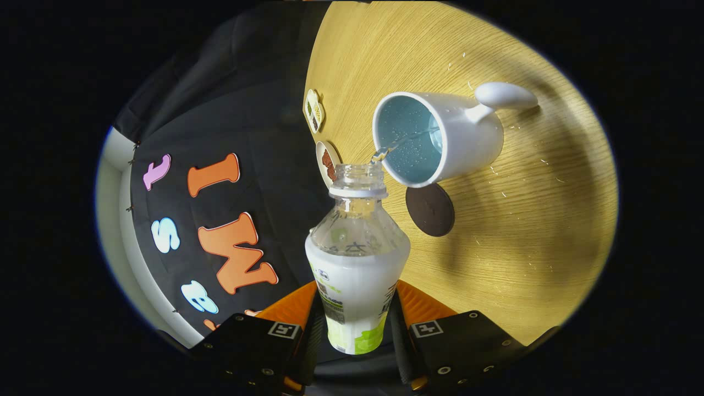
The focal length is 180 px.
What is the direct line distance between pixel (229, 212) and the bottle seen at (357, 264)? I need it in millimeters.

Around 718mm.

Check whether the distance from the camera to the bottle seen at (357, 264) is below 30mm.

No.

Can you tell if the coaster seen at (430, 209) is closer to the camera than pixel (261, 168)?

Yes.

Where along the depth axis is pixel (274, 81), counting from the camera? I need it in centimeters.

Around 66.2cm.

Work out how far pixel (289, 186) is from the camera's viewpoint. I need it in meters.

Around 0.666m.

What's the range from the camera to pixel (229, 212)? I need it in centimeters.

Around 58.3cm.

